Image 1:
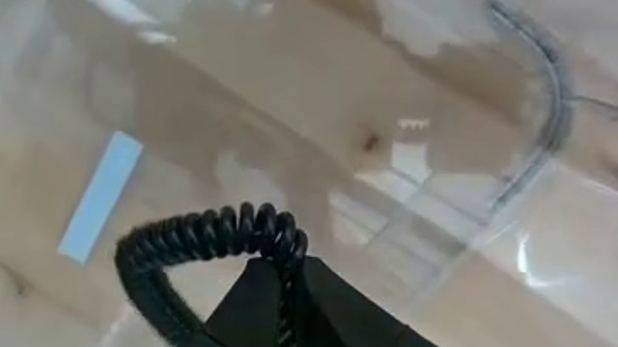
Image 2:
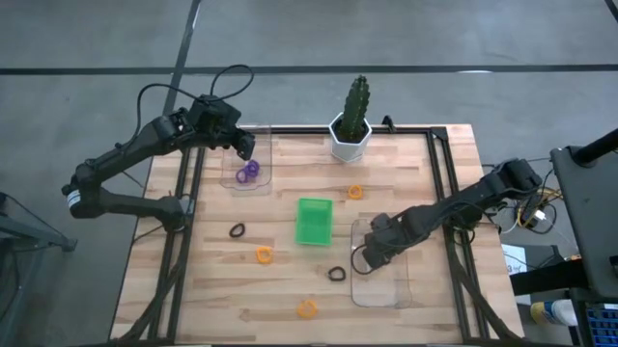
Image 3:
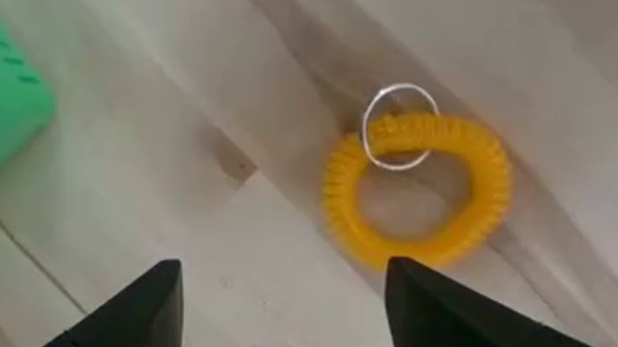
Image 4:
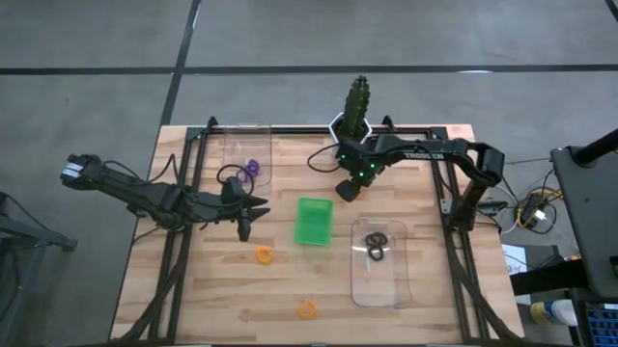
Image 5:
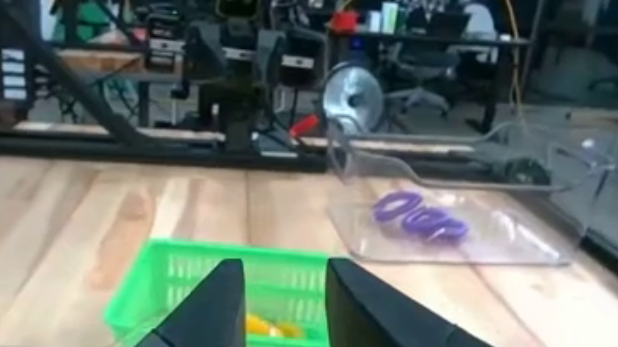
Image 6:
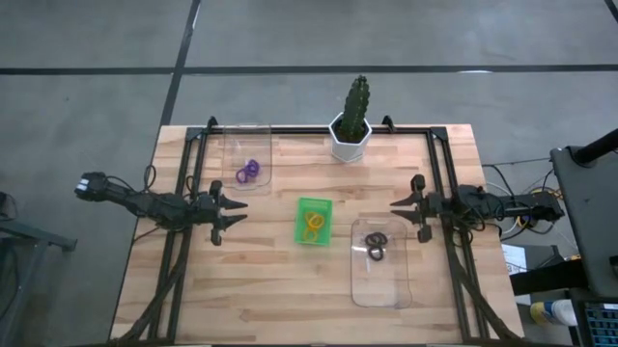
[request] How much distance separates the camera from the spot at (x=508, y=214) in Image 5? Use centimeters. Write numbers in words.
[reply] sixty-nine centimetres
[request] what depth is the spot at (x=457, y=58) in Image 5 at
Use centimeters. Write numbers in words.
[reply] four hundred ninety-five centimetres
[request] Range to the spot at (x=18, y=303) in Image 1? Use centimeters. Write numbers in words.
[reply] seventeen centimetres
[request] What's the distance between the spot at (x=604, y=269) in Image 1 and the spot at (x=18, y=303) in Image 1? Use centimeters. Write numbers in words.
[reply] eighteen centimetres
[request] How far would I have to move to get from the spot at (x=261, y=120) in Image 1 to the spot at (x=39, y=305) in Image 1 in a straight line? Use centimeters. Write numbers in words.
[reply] ten centimetres
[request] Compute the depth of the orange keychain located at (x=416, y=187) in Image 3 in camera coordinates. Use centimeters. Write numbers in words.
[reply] seventeen centimetres
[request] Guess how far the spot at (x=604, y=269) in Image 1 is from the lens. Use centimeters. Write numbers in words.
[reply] sixteen centimetres
